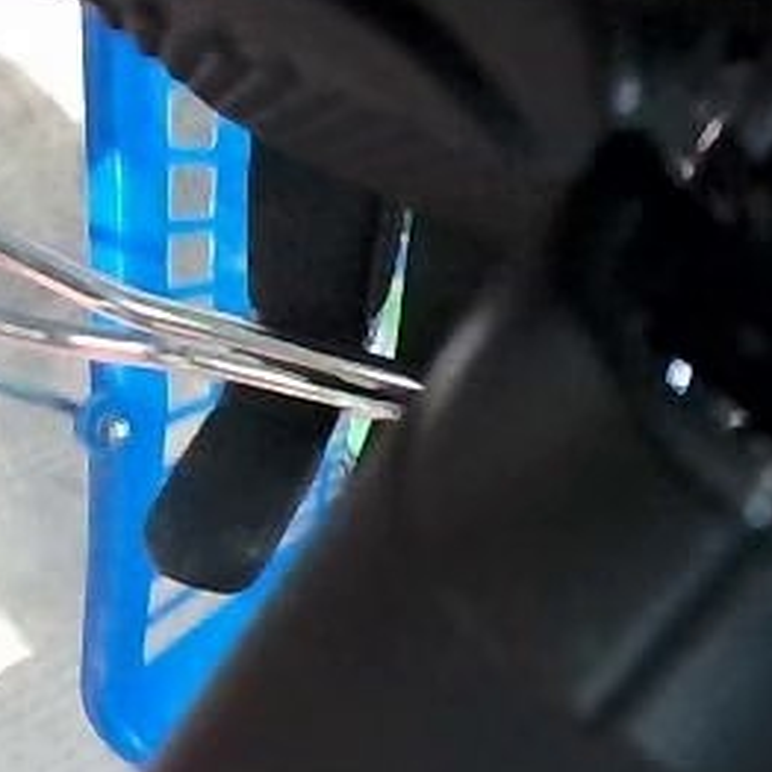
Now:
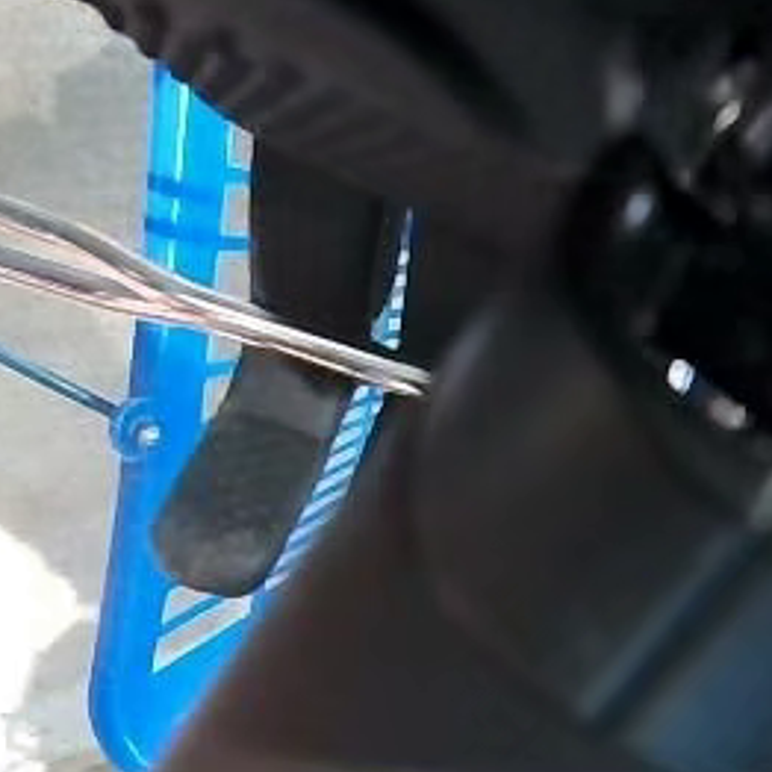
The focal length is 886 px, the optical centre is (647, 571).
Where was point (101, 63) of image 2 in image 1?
hidden
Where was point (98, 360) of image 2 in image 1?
hidden
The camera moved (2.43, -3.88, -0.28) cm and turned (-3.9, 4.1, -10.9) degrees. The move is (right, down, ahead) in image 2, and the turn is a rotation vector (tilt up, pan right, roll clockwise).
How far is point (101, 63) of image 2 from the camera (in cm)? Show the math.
Same point in image 1: hidden, so can't triangulate
Depth by eye: about 39.7 cm
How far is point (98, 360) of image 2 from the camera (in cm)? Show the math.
Same point in image 1: hidden, so can't triangulate
Depth by eye: about 44.5 cm
